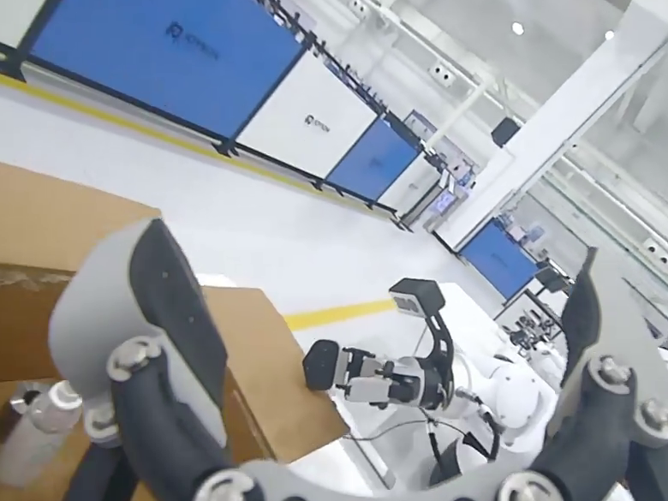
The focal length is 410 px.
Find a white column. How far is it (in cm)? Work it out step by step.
Position in the image: (593, 77)
Opposite edges: (545, 101), (582, 134)
Apparent size = sqrt((582 - 545)**2 + (134 - 101)**2) = 50 px
Real size ~ 80.2 cm
Distance = focal length * real size / apparent size = 410 * 80.2 / 50 = 657.6 cm
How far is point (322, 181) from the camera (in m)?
4.693
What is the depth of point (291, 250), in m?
2.891
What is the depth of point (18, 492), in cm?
33.7
